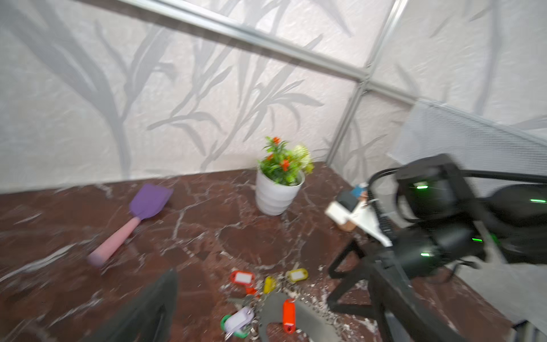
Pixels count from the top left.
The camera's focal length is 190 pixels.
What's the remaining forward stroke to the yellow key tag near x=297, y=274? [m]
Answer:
0.22 meters from the fingertips.
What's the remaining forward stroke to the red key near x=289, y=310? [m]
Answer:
0.15 meters from the fingertips.
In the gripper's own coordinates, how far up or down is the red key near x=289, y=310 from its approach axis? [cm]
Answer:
The up/down offset of the red key near x=289, y=310 from the tool axis, in the gripper's frame, is 29 centimeters down.
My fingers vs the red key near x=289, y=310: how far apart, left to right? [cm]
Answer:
For the red key near x=289, y=310: 3 centimeters to the right.
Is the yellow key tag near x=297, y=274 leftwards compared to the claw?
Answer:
no
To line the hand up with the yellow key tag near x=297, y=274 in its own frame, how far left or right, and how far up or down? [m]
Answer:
The sideways and vertical offset from the gripper's axis to the yellow key tag near x=297, y=274 is 0.06 meters to the right and 0.29 meters down.
